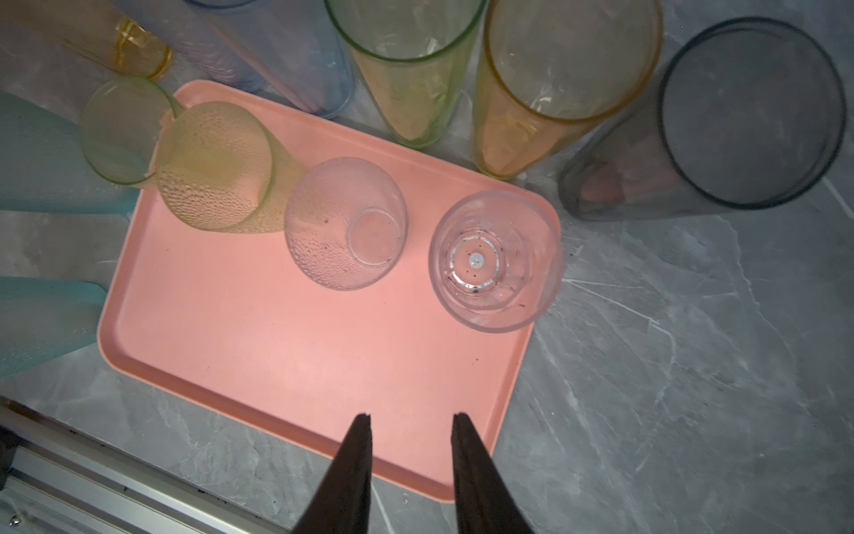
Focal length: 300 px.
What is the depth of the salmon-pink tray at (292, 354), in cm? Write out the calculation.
Real span ≈ 38.5 cm
Opposite edges: (131, 222), (521, 359)
Apparent span = √((521 - 131)² + (359 - 222)²) = 413 px
Distance from the camera = focal length × real span / apparent span = 300 × 38.5 / 413 = 28.0 cm
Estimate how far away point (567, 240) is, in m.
0.28
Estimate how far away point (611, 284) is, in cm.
27.5
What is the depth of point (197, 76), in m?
0.29
